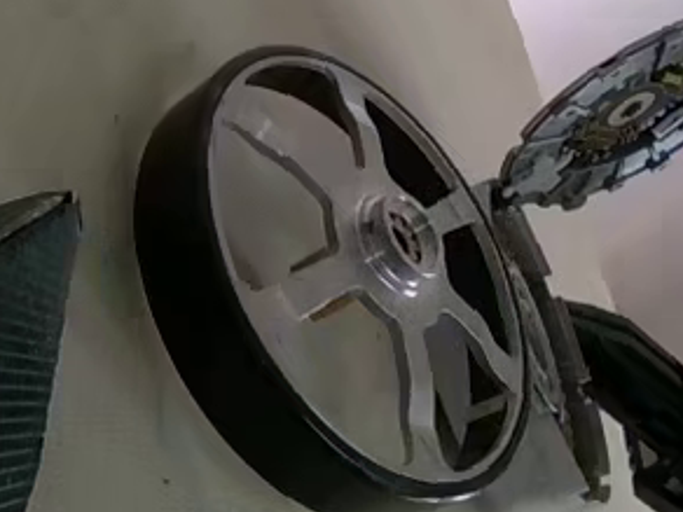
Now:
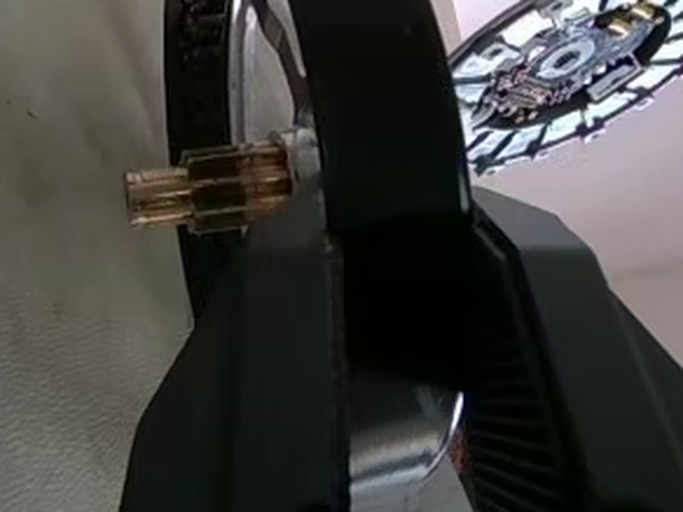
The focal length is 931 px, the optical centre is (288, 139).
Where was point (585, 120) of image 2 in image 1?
[653, 155]
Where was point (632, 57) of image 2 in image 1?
out of view
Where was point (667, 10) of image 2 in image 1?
out of view
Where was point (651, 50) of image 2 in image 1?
out of view
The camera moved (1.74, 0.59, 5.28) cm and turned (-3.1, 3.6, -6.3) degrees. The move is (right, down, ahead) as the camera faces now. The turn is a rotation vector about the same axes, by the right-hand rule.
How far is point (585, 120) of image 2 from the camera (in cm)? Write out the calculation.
Same point in image 1: (653, 155)
Lens distortion: small
Without the rotation = (653, 155) rotated by (3.1, -3.6, 6.3) degrees = (586, 141)
Shift in y = 141 − 120 = 21 px
Pixels from centre = 141 − 139 = 2 px
Depth = (focal length × move down − pixels from centre × move ahead) ÷ shift = (931 × 0.59 − 2 × 5.28) ÷ 21 = (549.29 − 10.56) ÷ 21 = 538.73 ÷ 21 = 25.7 cm
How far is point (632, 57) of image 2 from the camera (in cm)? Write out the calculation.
Same point in image 1: out of view, so can't triangulate
Depth by eye ≈ 24.5 cm
